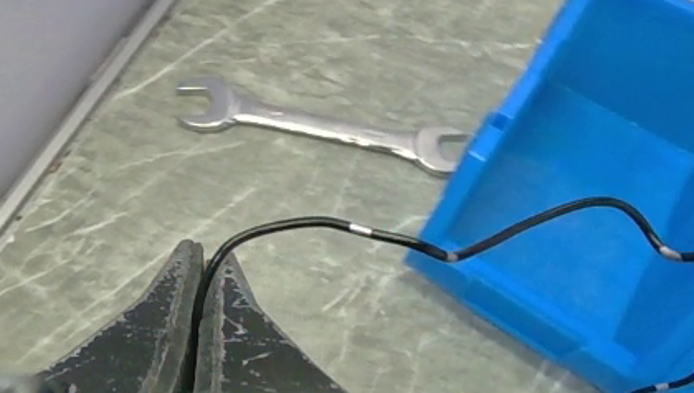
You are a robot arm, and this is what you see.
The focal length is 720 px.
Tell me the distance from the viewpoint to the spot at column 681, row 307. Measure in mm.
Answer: About 423mm.
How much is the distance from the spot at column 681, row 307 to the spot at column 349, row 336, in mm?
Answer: About 189mm.
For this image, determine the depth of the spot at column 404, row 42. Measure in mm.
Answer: About 602mm.
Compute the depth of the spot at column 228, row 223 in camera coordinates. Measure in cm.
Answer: About 49cm.
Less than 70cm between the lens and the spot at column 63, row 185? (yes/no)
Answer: Yes.
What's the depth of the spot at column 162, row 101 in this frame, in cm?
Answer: About 54cm.
